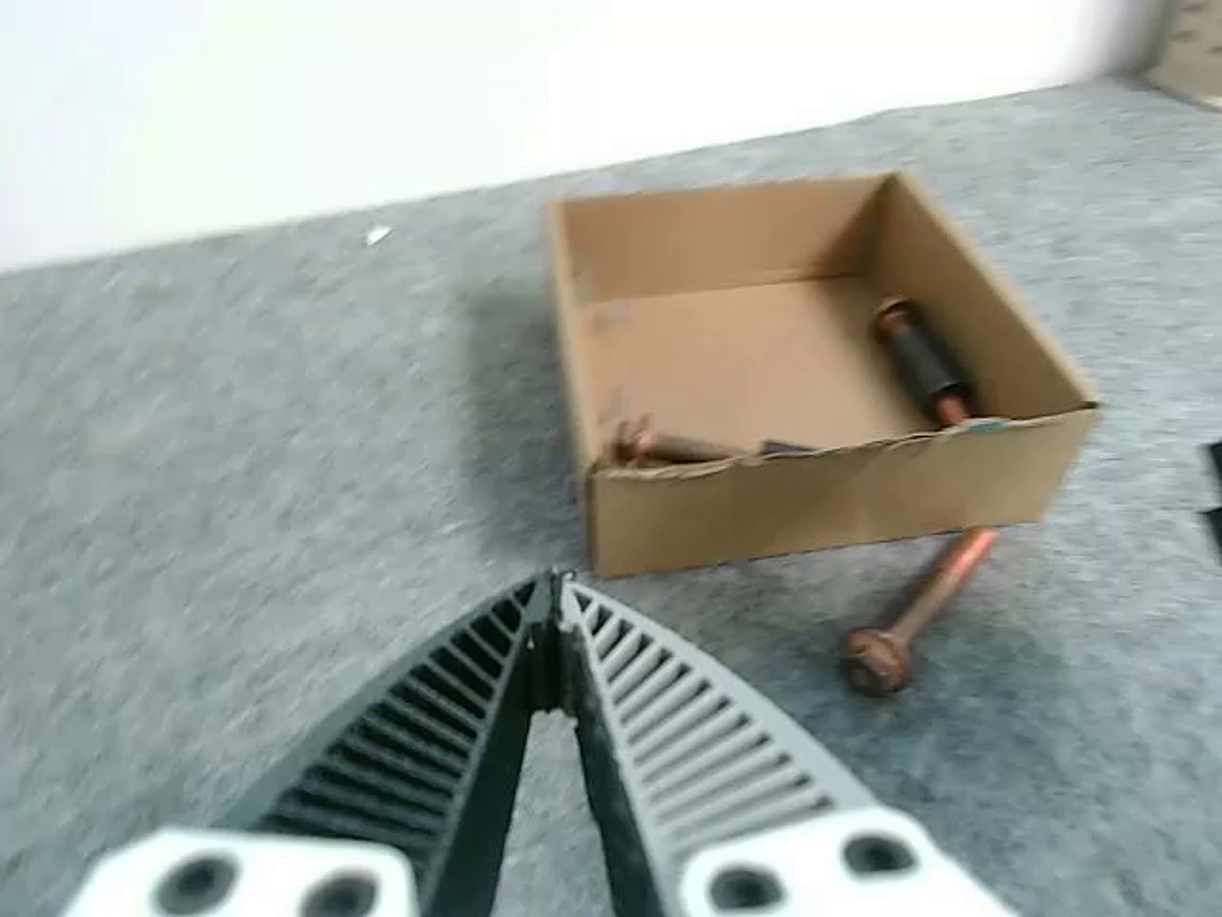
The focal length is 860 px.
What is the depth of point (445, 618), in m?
0.264
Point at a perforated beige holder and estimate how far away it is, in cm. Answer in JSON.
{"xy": [1186, 71], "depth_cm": 53.5}
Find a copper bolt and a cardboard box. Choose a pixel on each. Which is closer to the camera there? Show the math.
Copper bolt: pixel (875, 660), depth ≈ 23.4 cm
Cardboard box: pixel (715, 306), depth ≈ 37.6 cm
Comparison: 23.4 < 37.6
Answer: copper bolt
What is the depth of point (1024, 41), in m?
0.526
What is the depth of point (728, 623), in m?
0.261
